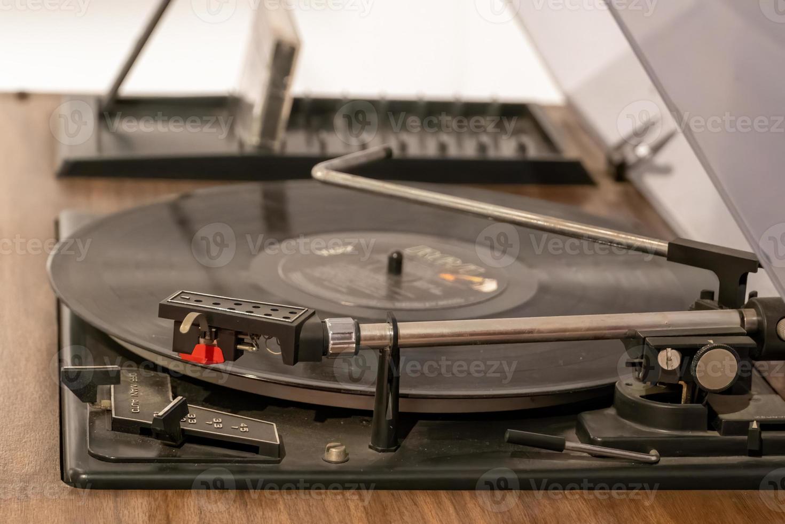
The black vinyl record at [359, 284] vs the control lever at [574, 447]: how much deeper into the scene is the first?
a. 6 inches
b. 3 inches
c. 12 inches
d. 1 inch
a. 6 inches
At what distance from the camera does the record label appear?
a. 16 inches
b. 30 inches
b. 30 inches
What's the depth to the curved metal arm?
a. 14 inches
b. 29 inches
b. 29 inches
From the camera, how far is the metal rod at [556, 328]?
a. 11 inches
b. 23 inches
b. 23 inches
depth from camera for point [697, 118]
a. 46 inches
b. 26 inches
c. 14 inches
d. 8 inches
b. 26 inches
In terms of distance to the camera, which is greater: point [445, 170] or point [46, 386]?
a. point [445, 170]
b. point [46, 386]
a. point [445, 170]
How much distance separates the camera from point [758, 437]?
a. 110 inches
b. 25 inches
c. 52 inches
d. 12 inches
b. 25 inches
